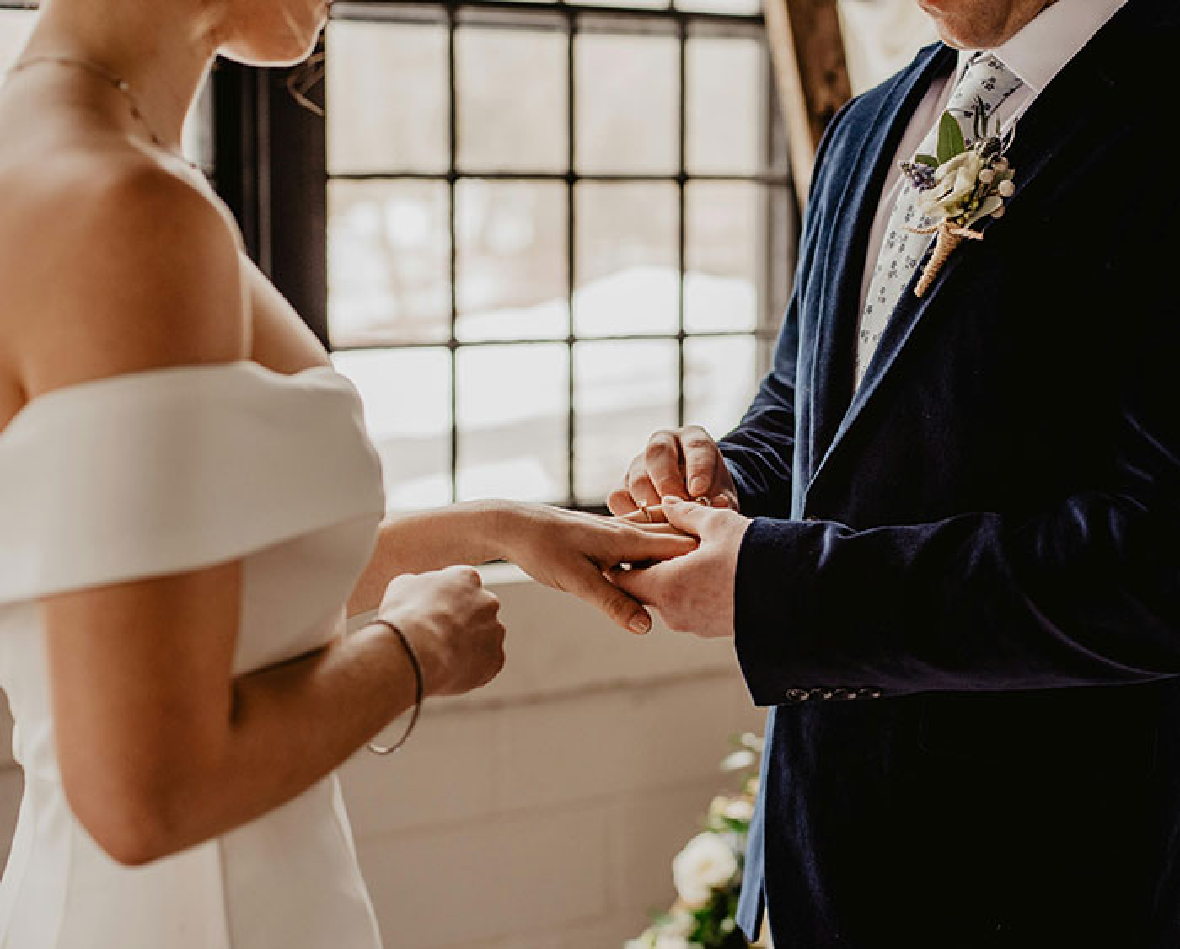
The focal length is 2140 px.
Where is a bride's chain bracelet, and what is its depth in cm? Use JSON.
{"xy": [417, 690], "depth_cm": 122.6}
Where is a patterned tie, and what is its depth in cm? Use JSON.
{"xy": [906, 206], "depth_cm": 159.0}
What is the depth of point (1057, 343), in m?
1.442
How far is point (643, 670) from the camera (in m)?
2.373
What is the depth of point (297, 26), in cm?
125.6
